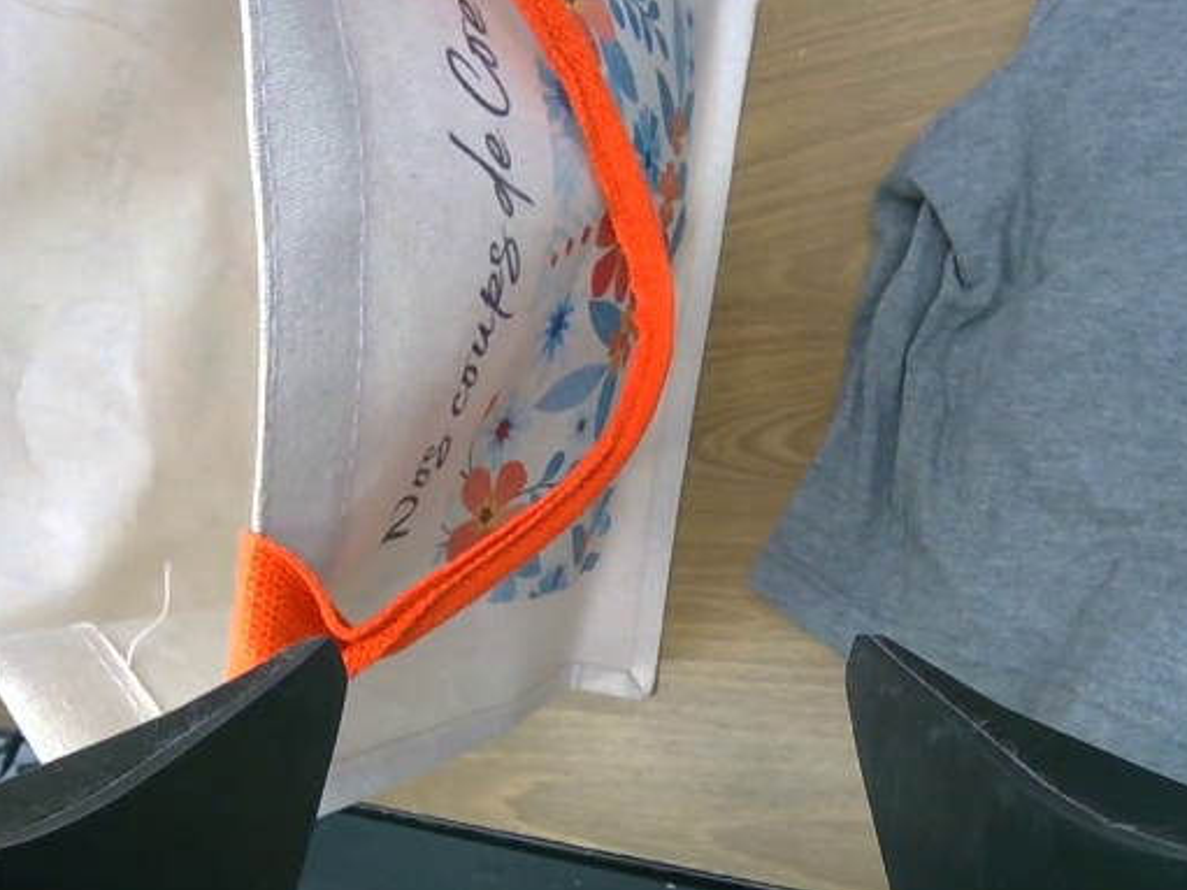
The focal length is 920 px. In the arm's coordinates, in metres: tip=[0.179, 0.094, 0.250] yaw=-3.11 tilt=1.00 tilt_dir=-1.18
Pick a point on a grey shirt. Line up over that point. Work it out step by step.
Grey shirt: at (1130, 372)
Spot straight below the gripper: (894, 607)
Offset right in the image ≈ 0.079 m
Offset up in the image ≈ 0.075 m
Image right, in the arm's axes = (cos(yaw), sin(yaw)) = (cos(-3.11), sin(-3.11)) = (-1.000, -0.032)
Image up, in the arm's axes = (-sin(yaw), cos(yaw)) = (0.032, -1.000)
Move = offset right × image right + offset up × image up = 0.079 × (-1.000, -0.032) + 0.075 × (0.032, -1.000) = (-0.077, -0.078) m
Target = tip + move = (0.179, 0.094) + (-0.077, -0.078) = (0.102, 0.016) m
Length of the move = √((-0.077)² + (-0.078)²) = 0.110 m
Lined up to begin with (within 0.02 m)? 0.110 ≥ 0.02, so no
